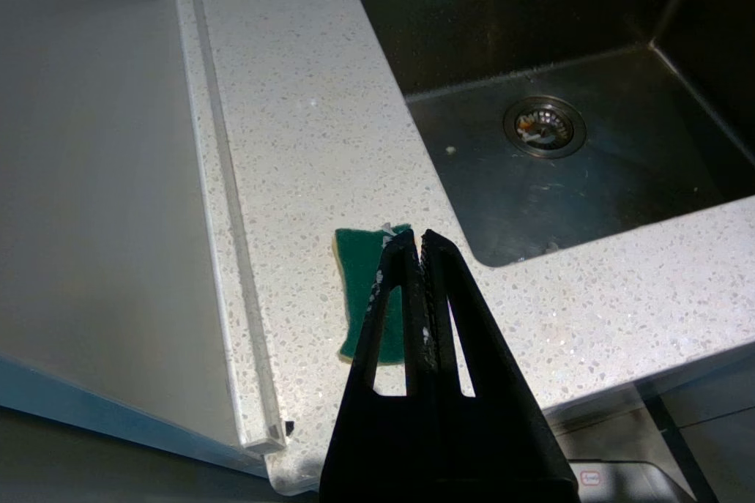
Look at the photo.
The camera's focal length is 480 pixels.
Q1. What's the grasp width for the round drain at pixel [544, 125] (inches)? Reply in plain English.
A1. Width-wise, the round drain at pixel [544, 125] comes in at 4.5 inches.

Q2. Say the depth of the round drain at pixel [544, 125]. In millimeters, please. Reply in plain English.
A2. The z-distance from the camera to the round drain at pixel [544, 125] is 684 millimeters.

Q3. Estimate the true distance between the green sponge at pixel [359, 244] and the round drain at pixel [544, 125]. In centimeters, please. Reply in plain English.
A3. The segment joining the green sponge at pixel [359, 244] and the round drain at pixel [544, 125] has a length of 47.2 centimeters.

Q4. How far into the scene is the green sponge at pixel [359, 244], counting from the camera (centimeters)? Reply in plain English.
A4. Seen from the camera, the green sponge at pixel [359, 244] lies at a depth of 33.7 centimeters.

